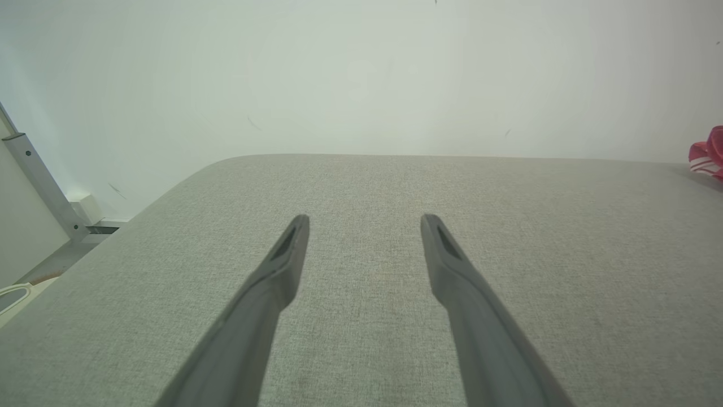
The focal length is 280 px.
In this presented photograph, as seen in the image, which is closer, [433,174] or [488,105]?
[433,174]

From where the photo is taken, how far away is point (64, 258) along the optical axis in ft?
2.265

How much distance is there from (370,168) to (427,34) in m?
0.322

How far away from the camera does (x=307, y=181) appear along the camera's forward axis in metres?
0.384

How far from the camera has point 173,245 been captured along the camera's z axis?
0.284 m

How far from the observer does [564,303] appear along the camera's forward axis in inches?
8.13

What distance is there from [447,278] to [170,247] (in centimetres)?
30.2

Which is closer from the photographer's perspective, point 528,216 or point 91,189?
point 528,216

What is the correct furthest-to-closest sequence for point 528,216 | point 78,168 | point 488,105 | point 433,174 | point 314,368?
point 78,168
point 488,105
point 433,174
point 528,216
point 314,368

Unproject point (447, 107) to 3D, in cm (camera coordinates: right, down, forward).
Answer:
(18.4, -23.5, 58.9)

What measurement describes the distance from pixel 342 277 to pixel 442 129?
493 mm

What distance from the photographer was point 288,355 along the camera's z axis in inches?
7.40

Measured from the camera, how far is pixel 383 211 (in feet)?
1.004

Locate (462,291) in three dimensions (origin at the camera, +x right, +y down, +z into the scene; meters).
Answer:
(0.027, 0.020, 0.073)

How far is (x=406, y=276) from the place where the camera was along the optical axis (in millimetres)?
232

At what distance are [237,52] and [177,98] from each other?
7.38 inches

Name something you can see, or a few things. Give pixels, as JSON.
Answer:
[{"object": "grey metal post", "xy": [42, 183]}]

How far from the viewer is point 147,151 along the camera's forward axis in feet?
2.273
